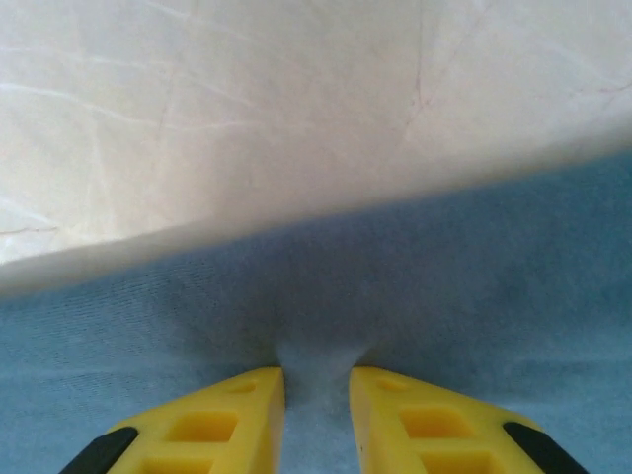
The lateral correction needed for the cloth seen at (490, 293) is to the right.
